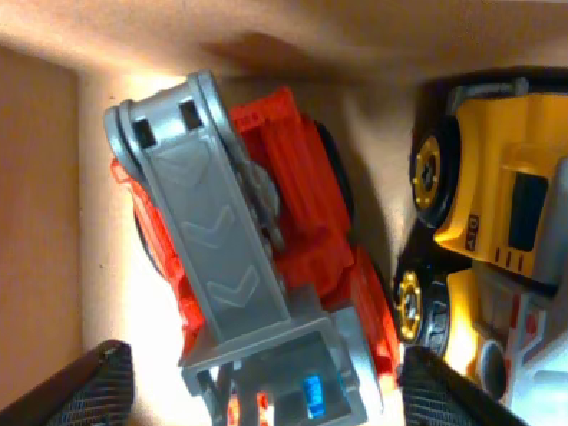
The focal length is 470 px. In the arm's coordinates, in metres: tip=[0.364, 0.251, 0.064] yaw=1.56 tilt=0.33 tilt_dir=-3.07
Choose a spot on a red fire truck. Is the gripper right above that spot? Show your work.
Red fire truck: at (241, 257)
Where the gripper would land: (264, 362)
Error right in the image: about -0.005 m
Error up in the image: about 0.025 m
Image right, in the arm's axes = (cos(yaw), sin(yaw)) = (cos(1.56), sin(1.56)) = (0.011, 1.000)
Image up, in the arm's axes = (-sin(yaw), cos(yaw)) = (-1.000, 0.011)
Move = error right * image right + error up * image up = -0.005 * (0.011, 1.000) + 0.025 * (-1.000, 0.011) = (-0.025, -0.005) m
New position = tip + move = (0.364, 0.251) + (-0.025, -0.005) = (0.339, 0.246) m
Length of the move = sqrt((-0.025)^2 + (-0.005)^2) = 0.025 m
Lined up (within 0.02 m)? 0.025 >= 0.02, so no
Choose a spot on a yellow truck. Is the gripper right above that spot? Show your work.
Yellow truck: at (527, 169)
Where the gripper would land: (264, 362)
Error right in the image: about 0.060 m
Error up in the image: about 0.044 m
Image right, in the arm's axes = (cos(yaw), sin(yaw)) = (cos(1.56), sin(1.56)) = (0.011, 1.000)
Image up, in the arm's axes = (-sin(yaw), cos(yaw)) = (-1.000, 0.011)
Move = error right * image right + error up * image up = 0.060 * (0.011, 1.000) + 0.044 * (-1.000, 0.011) = (-0.043, 0.060) m
New position = tip + move = (0.364, 0.251) + (-0.043, 0.060) = (0.321, 0.311) m
Length of the move = sqrt((-0.043)^2 + 0.060^2) = 0.074 m
Lined up (within 0.02 m)? 0.074 >= 0.02, so no
